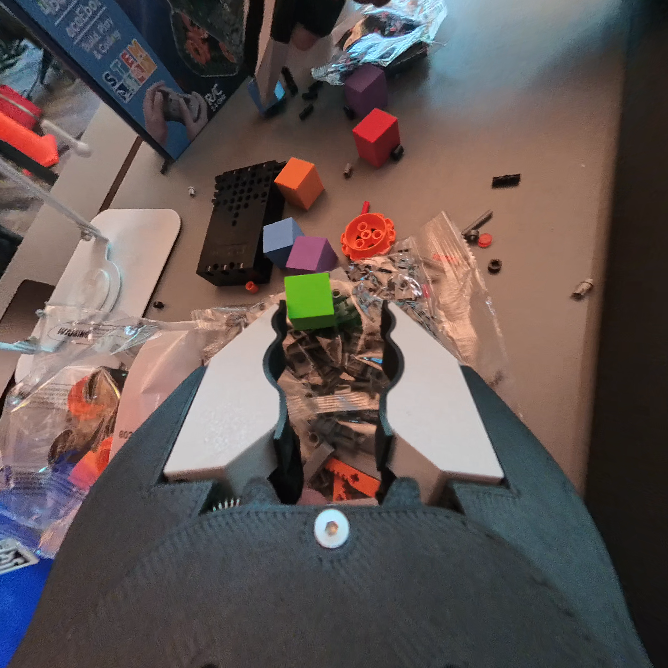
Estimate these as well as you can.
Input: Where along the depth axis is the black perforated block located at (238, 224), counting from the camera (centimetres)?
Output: That's 23.1 centimetres.
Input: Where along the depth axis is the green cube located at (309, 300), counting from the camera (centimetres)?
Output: That's 14.3 centimetres.
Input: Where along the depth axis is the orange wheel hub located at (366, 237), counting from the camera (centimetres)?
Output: That's 20.7 centimetres.
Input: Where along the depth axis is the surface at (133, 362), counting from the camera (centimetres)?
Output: That's 22.6 centimetres.
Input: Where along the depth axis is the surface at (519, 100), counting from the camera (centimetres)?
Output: That's 20.3 centimetres.
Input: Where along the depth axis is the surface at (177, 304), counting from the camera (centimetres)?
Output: That's 26.3 centimetres.
